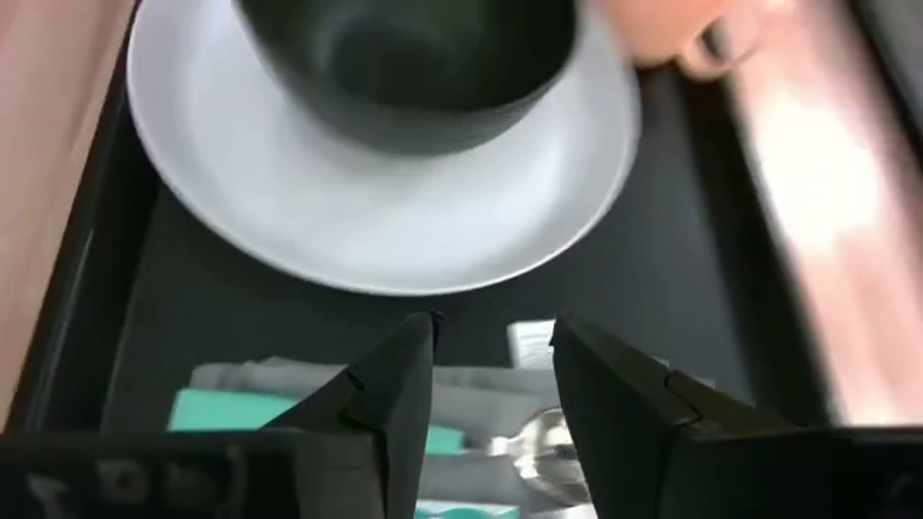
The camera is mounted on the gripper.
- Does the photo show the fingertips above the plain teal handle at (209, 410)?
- yes
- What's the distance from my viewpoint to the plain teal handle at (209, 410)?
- 18.3 cm
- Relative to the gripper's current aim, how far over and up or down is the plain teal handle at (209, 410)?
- left: 10.8 cm and down: 6.3 cm
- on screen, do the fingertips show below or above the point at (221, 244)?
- below
